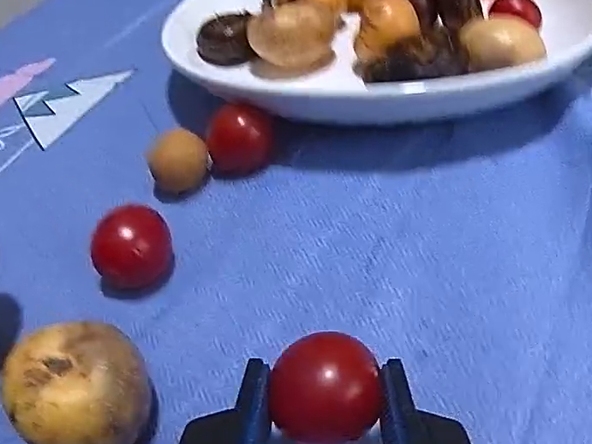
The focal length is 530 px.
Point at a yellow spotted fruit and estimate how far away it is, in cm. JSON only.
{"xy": [77, 393], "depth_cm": 12.9}
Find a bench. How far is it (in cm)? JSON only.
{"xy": [581, 258], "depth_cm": 17.6}
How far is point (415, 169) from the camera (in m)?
0.222
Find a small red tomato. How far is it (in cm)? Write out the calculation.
Location: (325, 387)
Opposite edges: (268, 389), (382, 389)
Span in pixels = 382 − 268 = 114 px
Physical span ≈ 2.5 cm
Depth = focal length × physical span / span in pixels = 530 × 2.5 / 114 = 11.6 cm
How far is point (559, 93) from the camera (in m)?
0.249
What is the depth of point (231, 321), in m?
0.181
